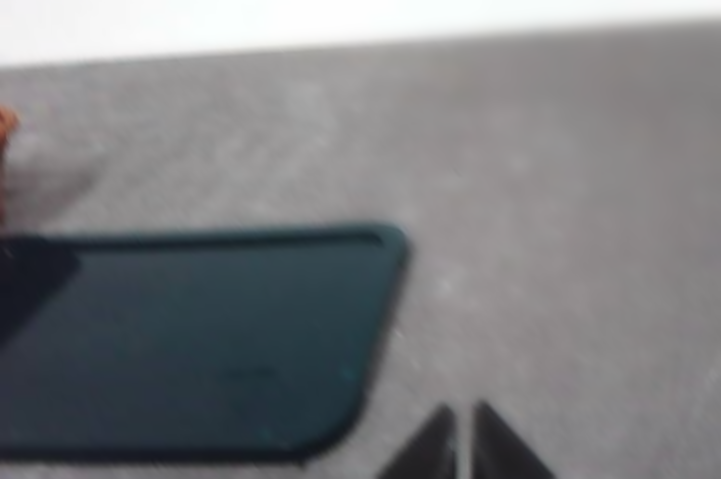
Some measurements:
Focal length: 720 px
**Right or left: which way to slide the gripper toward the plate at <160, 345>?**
left

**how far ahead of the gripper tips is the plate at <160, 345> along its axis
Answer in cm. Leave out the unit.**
19.8

